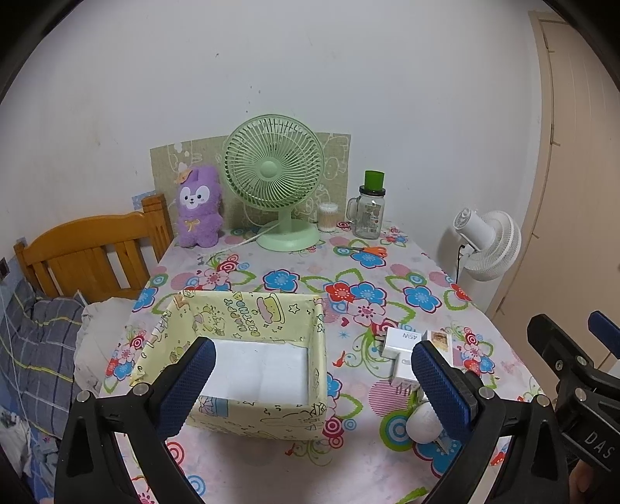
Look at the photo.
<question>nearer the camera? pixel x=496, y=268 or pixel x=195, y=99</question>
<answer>pixel x=195, y=99</answer>
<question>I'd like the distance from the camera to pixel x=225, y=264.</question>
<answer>20.8 inches</answer>
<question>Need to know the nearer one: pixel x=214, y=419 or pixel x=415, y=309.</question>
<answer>pixel x=214, y=419</answer>
